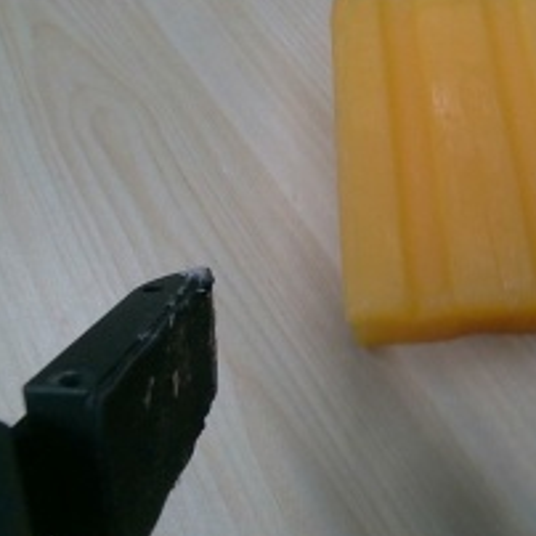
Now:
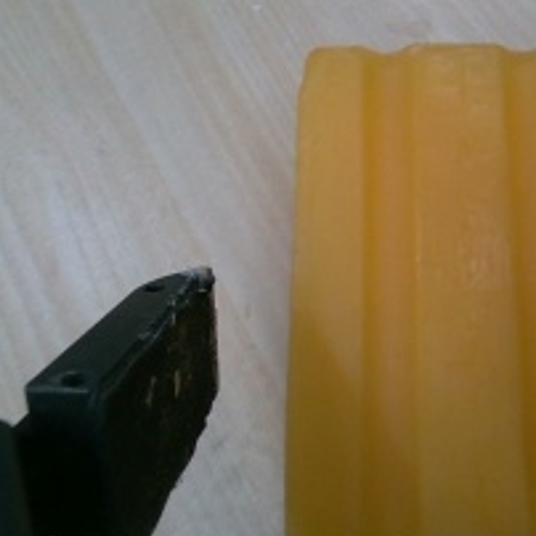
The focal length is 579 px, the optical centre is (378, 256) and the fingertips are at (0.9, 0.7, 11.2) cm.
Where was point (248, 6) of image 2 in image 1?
out of view
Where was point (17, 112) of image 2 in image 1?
[103, 76]
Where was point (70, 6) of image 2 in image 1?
[141, 3]
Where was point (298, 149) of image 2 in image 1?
[333, 76]
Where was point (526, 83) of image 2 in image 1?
[499, 4]
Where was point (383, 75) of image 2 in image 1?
[392, 5]
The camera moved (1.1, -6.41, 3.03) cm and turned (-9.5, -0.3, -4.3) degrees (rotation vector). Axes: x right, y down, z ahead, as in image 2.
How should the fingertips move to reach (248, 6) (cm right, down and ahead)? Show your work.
In image 1: out of view, so can't triangulate
Estimated depth ~ 16.8 cm
Right of the camera = (x - centre x) * depth / focal length = (248 - 378) * 16.8 / 579 = -3.8 cm
Down from the camera = (y - centre y) * depth / focal length = (6 - 256) * 16.8 / 579 = -7.3 cm
Offset = (right, down, depth) - fingertips = (-3.8, -7.3, 16.8) - (0.9, 0.7, 11.2) = (-4.7, -8.0, 5.6) cm
If I closed now, would that point be between the fingertips? no
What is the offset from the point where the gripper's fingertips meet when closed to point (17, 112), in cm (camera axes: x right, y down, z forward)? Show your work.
In image 1: (103, 76)
Lens distortion: small
Without the rotation = (103, 76) rotated by (9.5, 0.3, 4.3) degrees = (106, -58)
Parallax in y = -58 - 112 = -170 px
Pixels from centre = -58 - 256 = -314 px
Depth = (focal length * move down - pixels from centre * move ahead) / parallax = (579 * (-6.41) - (-314) * 3.03) / (-170) = (-3711.39 - (-951.42)) / (-170) = -2759.97 / (-170) = 16.2 cm
Right of the camera = (x - centre x) * depth / focal length = (17 - 378) * 16.2 / 579 = -10.1 cm
Down from the camera = (y - centre y) * depth / focal length = (112 - 256) * 16.2 / 579 = -4.0 cm
Offset = (right, down, depth) - fingertips = (-10.1, -4.0, 16.2) - (0.9, 0.7, 11.2) = (-11.0, -4.7, 5.0) cm
If I closed now, would that point be between the fingertips? no
